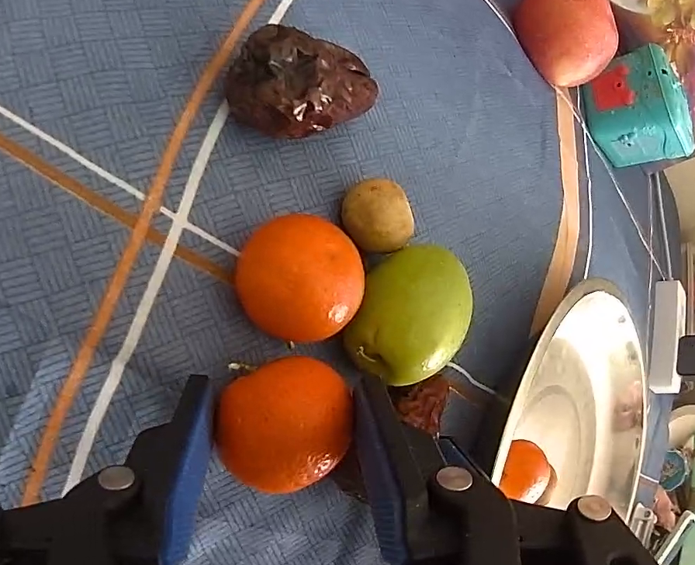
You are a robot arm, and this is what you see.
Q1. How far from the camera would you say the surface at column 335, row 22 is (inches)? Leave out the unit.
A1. 6.6

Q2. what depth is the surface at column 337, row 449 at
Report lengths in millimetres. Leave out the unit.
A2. 115

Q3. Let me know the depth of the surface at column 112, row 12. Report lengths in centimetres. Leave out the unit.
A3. 11.4

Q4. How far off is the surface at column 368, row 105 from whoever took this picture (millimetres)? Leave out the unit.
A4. 156

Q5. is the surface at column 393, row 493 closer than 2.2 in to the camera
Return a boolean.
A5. false

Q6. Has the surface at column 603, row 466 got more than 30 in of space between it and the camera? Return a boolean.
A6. false

